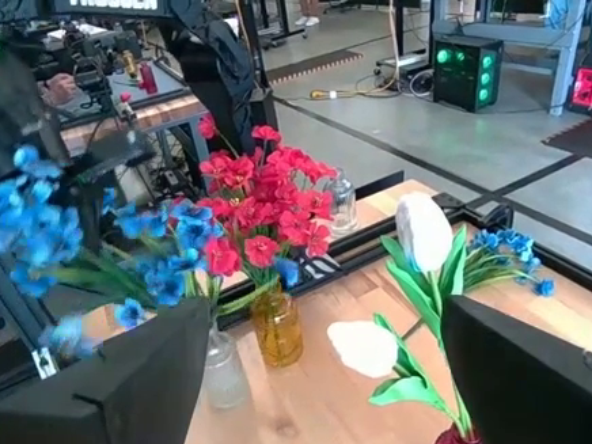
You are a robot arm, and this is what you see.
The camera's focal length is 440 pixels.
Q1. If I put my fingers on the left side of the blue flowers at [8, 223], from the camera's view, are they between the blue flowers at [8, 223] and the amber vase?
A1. no

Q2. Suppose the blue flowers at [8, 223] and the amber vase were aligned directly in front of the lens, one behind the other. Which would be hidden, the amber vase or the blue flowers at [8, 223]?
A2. the amber vase

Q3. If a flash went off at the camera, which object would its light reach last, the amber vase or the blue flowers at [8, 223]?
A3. the amber vase

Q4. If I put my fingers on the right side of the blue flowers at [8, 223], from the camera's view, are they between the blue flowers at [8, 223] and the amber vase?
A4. yes

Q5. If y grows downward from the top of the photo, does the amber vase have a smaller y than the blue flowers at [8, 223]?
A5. no

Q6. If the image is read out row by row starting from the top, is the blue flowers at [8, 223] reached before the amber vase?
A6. yes

